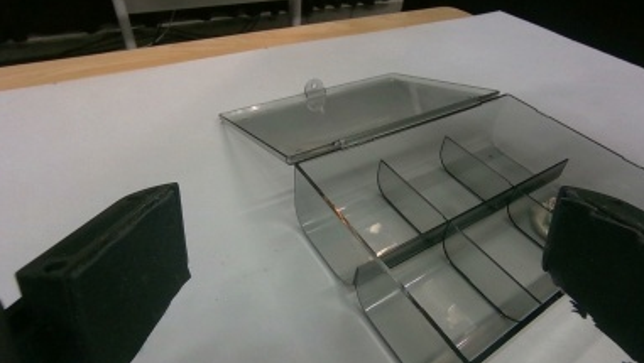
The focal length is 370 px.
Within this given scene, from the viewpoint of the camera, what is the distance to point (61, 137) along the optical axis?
0.870 feet

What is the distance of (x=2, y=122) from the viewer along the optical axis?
10.75 inches

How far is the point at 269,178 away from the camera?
0.249 metres

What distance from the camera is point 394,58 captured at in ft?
1.345

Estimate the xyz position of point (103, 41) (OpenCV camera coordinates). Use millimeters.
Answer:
(-1060, -683, 1800)

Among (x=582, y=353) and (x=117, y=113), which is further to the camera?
(x=117, y=113)

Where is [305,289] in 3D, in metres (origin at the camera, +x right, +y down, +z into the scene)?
(-0.009, 0.056, 0.188)

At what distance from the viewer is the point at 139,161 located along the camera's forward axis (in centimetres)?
25.3

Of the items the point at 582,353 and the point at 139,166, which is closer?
the point at 582,353

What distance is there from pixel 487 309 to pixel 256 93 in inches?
9.83

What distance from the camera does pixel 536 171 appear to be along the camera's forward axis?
278 mm

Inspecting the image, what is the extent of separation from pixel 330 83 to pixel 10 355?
13.08 inches

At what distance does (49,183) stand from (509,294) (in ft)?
0.918

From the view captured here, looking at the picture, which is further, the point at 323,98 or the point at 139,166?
the point at 323,98

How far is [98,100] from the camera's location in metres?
0.306

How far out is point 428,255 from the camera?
20.7cm

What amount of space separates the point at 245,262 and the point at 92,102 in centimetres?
21.0
